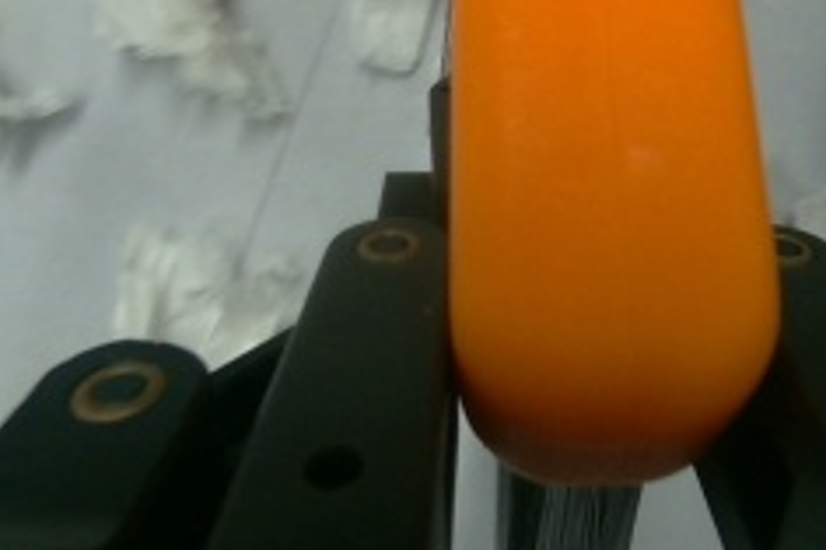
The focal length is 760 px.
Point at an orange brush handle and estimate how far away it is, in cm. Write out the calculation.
Position in the image: (610, 264)
Edge pixels: (453, 134), (754, 134)
Size in pixels = 754 - 453 = 301 px
Actual size: about 2.8 cm
Depth = focal length * actual size / size in pixels = 760 * 2.8 / 301 = 7.1 cm
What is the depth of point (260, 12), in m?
0.176
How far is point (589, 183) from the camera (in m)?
0.068
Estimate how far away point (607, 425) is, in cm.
6.6
